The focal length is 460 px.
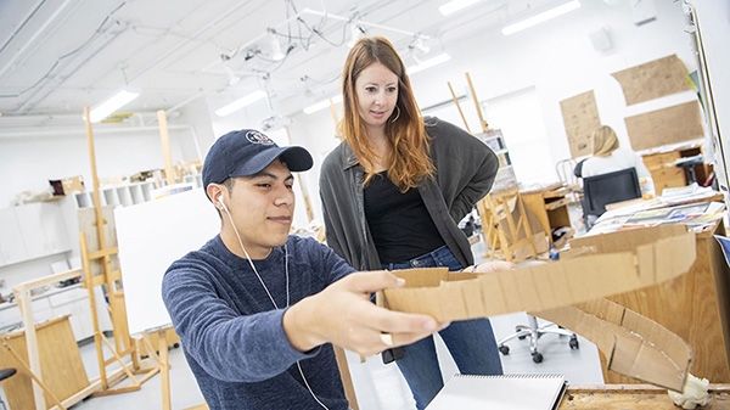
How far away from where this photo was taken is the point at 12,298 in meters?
6.55

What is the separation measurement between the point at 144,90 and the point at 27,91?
163 centimetres

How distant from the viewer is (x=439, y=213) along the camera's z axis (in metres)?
1.46

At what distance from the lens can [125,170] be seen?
8.77 meters

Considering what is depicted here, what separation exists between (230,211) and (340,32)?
6.64m

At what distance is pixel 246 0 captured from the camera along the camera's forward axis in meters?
5.36

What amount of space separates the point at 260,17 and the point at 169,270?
18.9 ft

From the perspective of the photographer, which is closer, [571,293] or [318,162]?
[571,293]

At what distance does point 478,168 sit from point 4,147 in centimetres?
831

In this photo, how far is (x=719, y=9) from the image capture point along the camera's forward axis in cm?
96

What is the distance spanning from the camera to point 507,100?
879cm

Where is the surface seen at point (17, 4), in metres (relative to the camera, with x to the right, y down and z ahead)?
(-3.45, -1.99, 4.53)

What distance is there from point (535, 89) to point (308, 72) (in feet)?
14.1

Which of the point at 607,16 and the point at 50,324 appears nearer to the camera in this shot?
the point at 50,324

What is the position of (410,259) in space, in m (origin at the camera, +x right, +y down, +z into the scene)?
(0.15, 0.18, 1.47)

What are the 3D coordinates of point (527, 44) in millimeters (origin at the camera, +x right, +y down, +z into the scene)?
(2935, -2902, 8242)

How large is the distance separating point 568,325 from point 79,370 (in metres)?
4.67

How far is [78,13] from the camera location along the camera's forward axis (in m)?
4.84

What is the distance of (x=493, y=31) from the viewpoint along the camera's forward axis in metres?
8.57

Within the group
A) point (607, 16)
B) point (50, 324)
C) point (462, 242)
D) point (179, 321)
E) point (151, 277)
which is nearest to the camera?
point (179, 321)

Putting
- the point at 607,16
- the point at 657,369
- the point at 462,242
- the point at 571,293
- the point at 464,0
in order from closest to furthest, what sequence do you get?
the point at 571,293 → the point at 657,369 → the point at 462,242 → the point at 464,0 → the point at 607,16

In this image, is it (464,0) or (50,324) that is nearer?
(50,324)

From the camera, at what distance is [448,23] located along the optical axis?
7809mm
